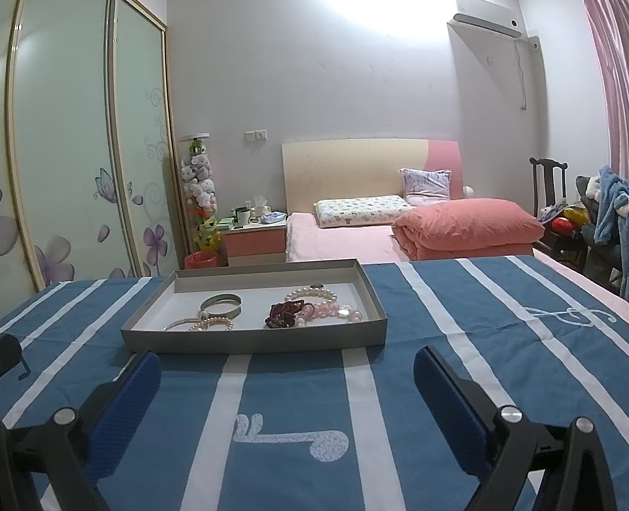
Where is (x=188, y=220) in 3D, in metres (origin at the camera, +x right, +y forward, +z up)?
(-1.030, 2.378, 0.292)

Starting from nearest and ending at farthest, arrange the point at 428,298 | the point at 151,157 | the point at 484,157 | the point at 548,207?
the point at 428,298
the point at 151,157
the point at 548,207
the point at 484,157

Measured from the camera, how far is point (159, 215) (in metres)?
1.94

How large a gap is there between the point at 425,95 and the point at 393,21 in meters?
0.71

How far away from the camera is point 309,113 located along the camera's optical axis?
2.20 m

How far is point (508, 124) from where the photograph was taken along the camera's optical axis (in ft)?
7.45

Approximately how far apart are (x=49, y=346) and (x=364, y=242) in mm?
1505

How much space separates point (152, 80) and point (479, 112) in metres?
2.68

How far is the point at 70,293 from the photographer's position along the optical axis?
1.667 ft

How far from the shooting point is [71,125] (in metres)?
0.99

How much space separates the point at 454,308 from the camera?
15.69 inches

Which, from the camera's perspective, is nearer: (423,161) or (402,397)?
(402,397)

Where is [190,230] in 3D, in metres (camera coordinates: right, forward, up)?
(-1.019, 2.399, 0.213)

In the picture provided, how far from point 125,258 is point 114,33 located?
1.37 metres

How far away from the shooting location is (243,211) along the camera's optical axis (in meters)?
2.20

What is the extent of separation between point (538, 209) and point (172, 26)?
3.47 m

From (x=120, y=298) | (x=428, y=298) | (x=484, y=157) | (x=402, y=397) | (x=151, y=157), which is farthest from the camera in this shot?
(x=484, y=157)

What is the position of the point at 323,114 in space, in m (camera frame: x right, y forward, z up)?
(0.085, 2.206, 1.086)

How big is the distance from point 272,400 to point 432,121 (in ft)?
8.42

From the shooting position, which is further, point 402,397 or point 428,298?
point 428,298

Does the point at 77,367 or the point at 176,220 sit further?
the point at 176,220

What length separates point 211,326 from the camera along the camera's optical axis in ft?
1.27

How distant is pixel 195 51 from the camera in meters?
1.95
